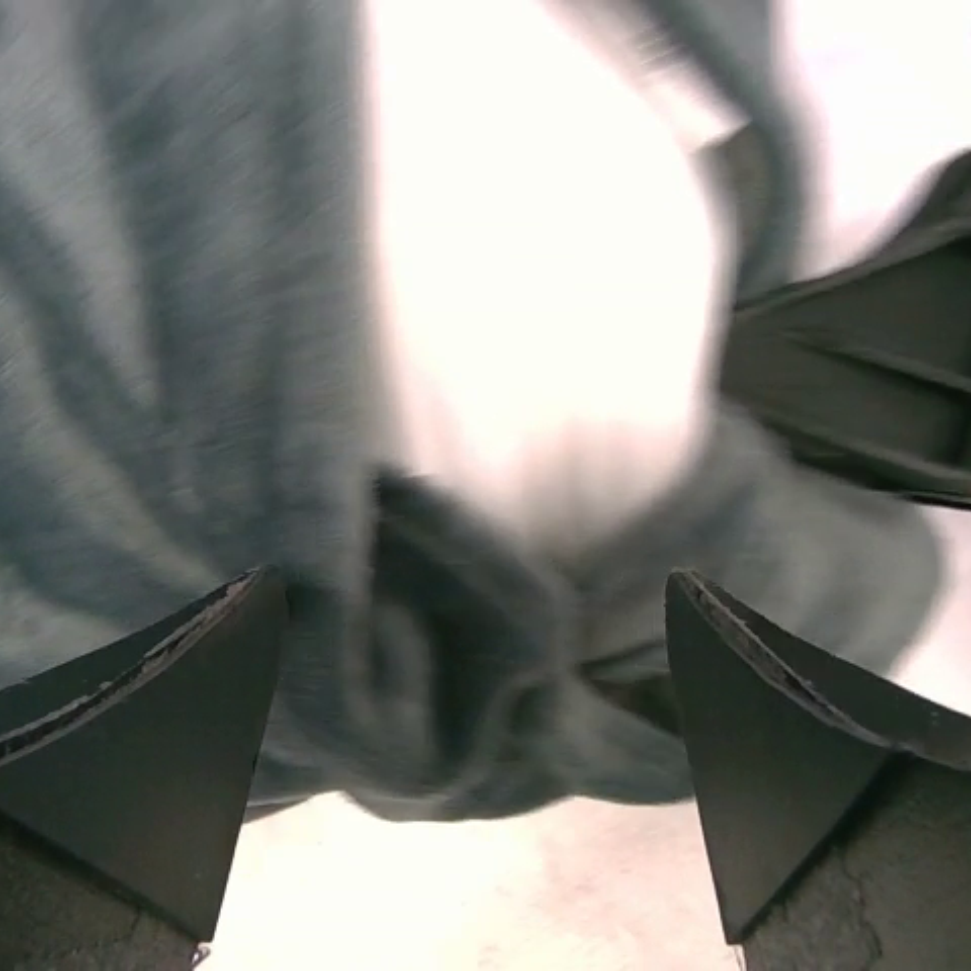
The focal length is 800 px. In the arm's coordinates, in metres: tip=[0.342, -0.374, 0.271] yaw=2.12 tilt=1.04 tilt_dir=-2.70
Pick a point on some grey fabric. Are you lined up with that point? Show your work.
Grey fabric: at (116, 282)
Spot straight below the gripper: (461, 589)
Offset right in the picture ≈ -0.072 m
Offset up in the picture ≈ 0.058 m
Picture right, in the arm's axes = (cos(yaw), sin(yaw)) = (cos(2.12), sin(2.12)) = (-0.522, 0.853)
Picture up, in the arm's axes = (-sin(yaw), cos(yaw)) = (-0.853, -0.522)
Move = offset right * picture right + offset up * picture up = -0.072 * (-0.522, 0.853) + 0.058 * (-0.853, -0.522) = (-0.012, -0.092) m
Target = tip + move = (0.342, -0.374) + (-0.012, -0.092) = (0.330, -0.466) m
Length of the move = sqrt((-0.012)^2 + (-0.092)^2) = 0.093 m
Lined up (within 0.02 m)? 0.093 >= 0.02, so no
